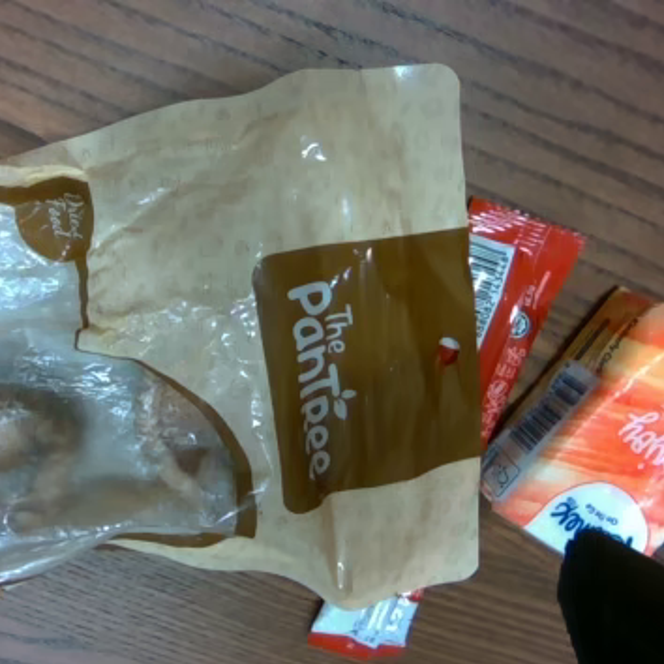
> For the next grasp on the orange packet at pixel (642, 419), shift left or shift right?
right
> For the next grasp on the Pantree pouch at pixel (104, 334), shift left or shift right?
left
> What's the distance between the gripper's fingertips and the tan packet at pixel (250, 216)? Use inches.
3.3 in
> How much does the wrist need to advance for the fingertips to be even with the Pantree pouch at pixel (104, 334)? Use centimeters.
7.4 cm
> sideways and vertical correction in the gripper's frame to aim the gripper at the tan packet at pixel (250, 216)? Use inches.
0.2 in left, 1.4 in up
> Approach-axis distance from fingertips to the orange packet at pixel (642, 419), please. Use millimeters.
71 mm
